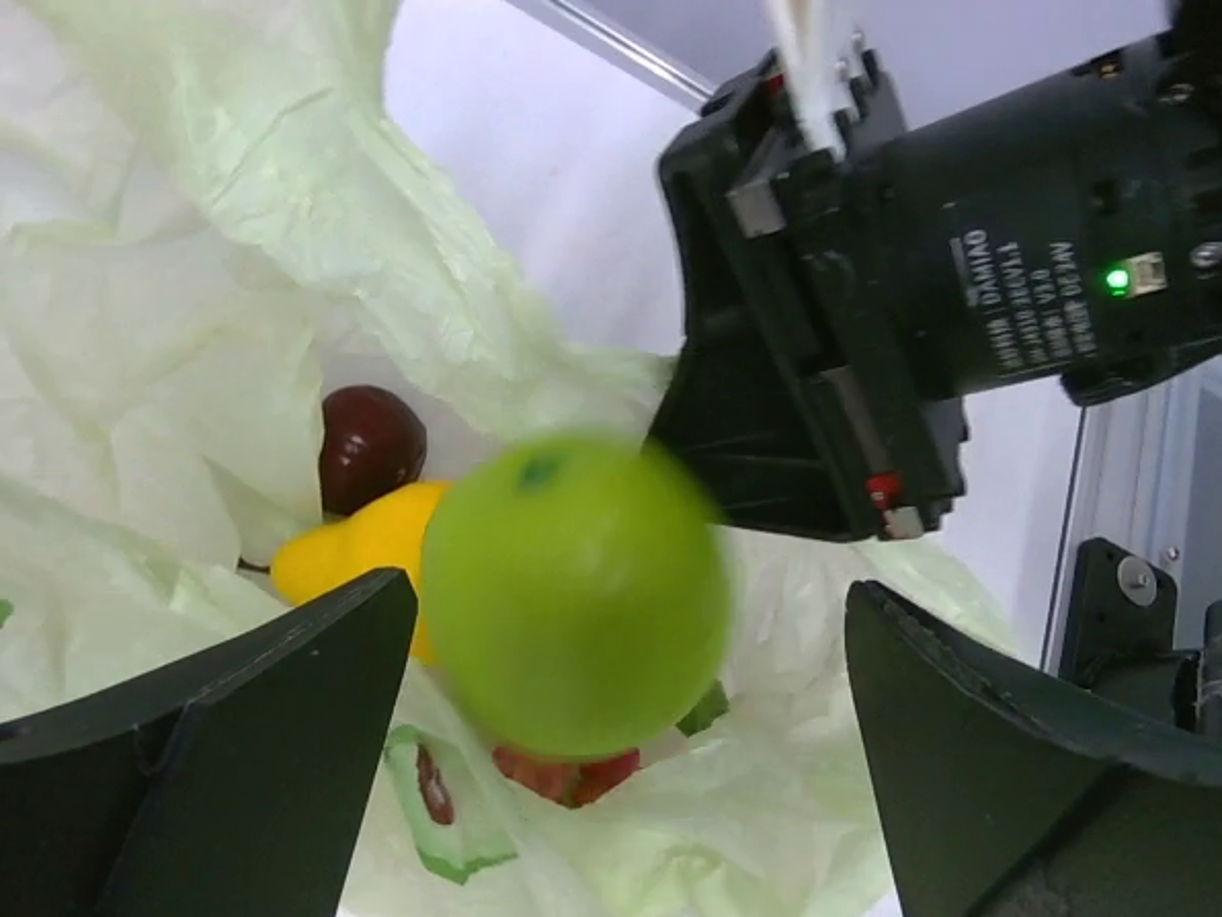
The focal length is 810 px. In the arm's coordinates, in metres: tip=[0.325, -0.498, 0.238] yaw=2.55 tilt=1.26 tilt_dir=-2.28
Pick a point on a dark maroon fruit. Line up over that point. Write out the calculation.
Dark maroon fruit: at (372, 440)
Spot straight below the gripper: (473, 704)
Offset right in the image ≈ -0.054 m
Offset up in the image ≈ 0.095 m
Image right, in the arm's axes = (cos(yaw), sin(yaw)) = (cos(2.55), sin(2.55)) = (-0.830, 0.558)
Image up, in the arm's axes = (-sin(yaw), cos(yaw)) = (-0.558, -0.830)
Move = offset right × image right + offset up × image up = -0.054 × (-0.830, 0.558) + 0.095 × (-0.558, -0.830) = (-0.008, -0.109) m
New position = tip + move = (0.325, -0.498) + (-0.008, -0.109) = (0.317, -0.607) m
Length of the move = √((-0.008)² + (-0.109)²) = 0.109 m
Lined up before the move (within 0.02 m)? 0.109 ≥ 0.02, so no
